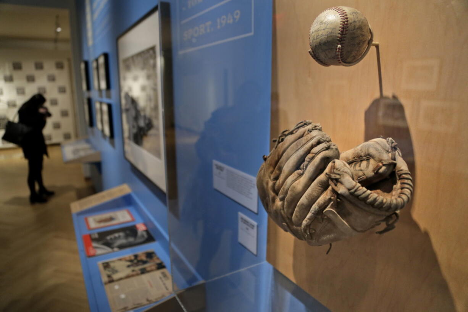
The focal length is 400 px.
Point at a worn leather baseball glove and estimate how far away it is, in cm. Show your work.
Position in the image: (333, 185)
Edges: (257, 181), (411, 190)
Size in the image = sqrt((411 - 257)^2 + (190 - 181)^2) = 154 px
Real size ≈ 18.8 cm
Depth = focal length * real size / size in the image = 400 * 18.8 / 154 = 48.8 cm
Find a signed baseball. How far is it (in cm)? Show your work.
Position in the image: (339, 37)
Edges: (309, 51), (368, 23)
Size in the image = sqrt((368 - 309)^2 + (51 - 23)^2) = 65 px
Real size ≈ 7.7 cm
Depth = focal length * real size / size in the image = 400 * 7.7 / 65 = 47.4 cm
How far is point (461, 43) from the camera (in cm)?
44.5
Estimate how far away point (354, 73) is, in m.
0.550
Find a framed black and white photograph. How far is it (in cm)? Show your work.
Position in the image: (143, 97)
Edges: (139, 20), (152, 181)
Size in the image = sqrt((152 - 139)^2 + (181 - 20)^2) = 162 px
Real size ≈ 58.5 cm
Depth = focal length * real size / size in the image = 400 * 58.5 / 162 = 144.4 cm
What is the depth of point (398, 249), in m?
0.524
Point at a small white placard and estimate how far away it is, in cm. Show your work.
Position in the image: (236, 185)
Edges: (213, 165), (258, 204)
Size in the image = sqrt((258 - 213)^2 + (204 - 165)^2) = 60 px
Real size ≈ 12.7 cm
Depth = focal length * real size / size in the image = 400 * 12.7 / 60 = 84.7 cm
